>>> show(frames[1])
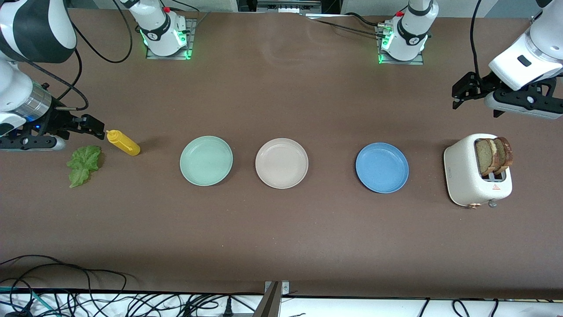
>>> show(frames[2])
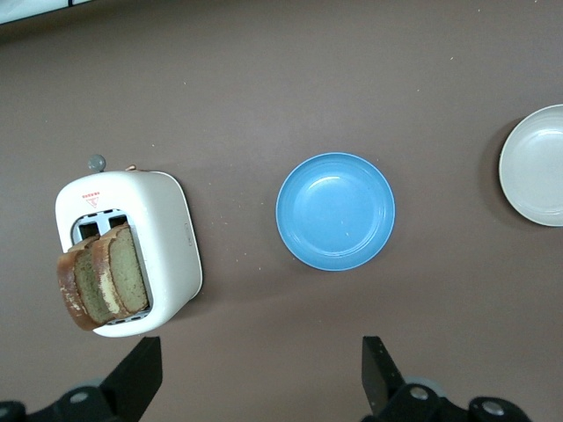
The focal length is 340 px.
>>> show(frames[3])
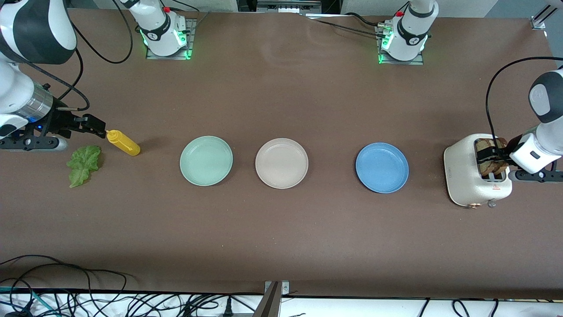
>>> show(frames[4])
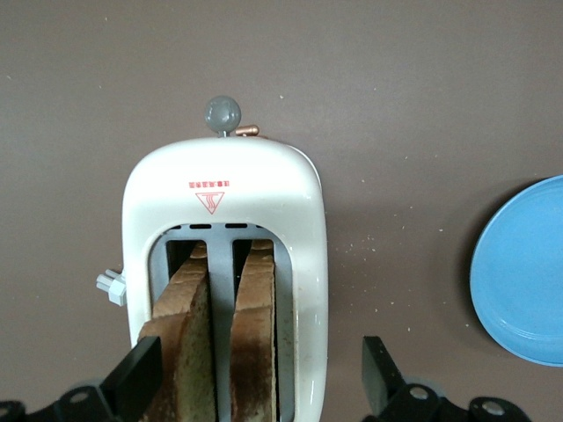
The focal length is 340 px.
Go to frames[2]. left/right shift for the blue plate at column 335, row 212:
Right by 97 mm.
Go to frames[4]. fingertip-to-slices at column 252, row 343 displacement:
Left by 4 mm, up by 7 mm, back by 14 mm.
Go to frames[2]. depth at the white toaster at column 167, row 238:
479 mm.
